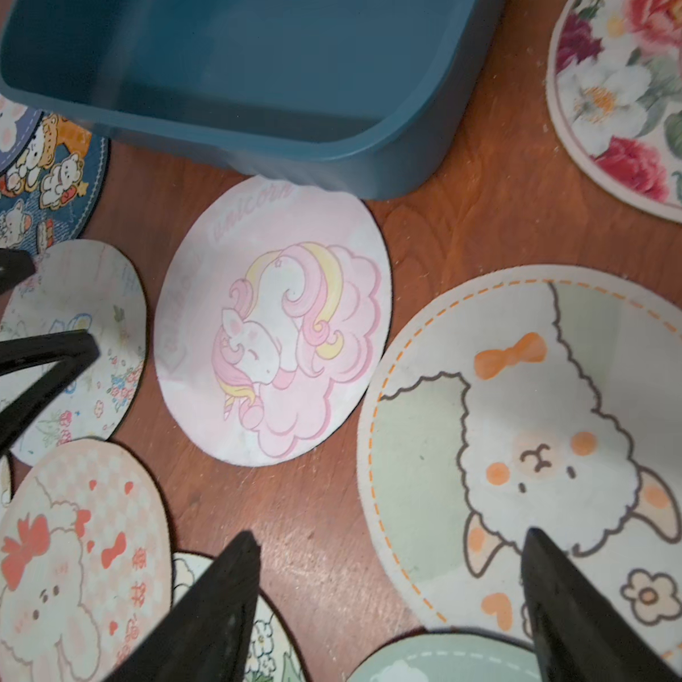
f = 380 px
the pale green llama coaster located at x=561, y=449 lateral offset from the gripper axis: Right: 0.076 m
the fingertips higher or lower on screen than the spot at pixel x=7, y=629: Higher
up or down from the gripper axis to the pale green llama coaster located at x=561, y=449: Down
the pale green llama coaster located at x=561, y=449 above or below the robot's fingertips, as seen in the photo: Above
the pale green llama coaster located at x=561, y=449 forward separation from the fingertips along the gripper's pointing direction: 0.074 m
